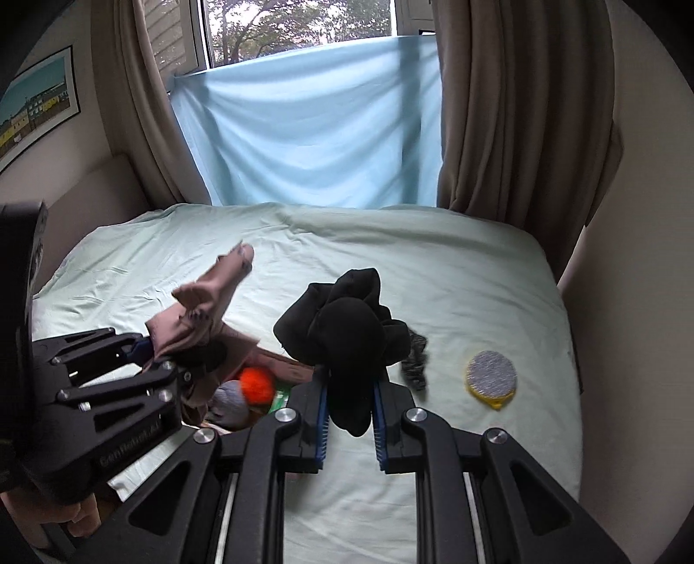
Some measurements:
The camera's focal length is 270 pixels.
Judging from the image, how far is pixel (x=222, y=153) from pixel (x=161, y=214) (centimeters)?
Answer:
42.0 centimeters
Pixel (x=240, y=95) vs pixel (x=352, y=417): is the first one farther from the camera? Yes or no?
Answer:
Yes
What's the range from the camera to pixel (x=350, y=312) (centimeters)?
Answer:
10.0 centimeters
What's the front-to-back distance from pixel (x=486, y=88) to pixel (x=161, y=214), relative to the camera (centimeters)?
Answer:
57.5 centimeters
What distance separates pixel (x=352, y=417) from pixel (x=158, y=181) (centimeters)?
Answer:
146.9 centimeters
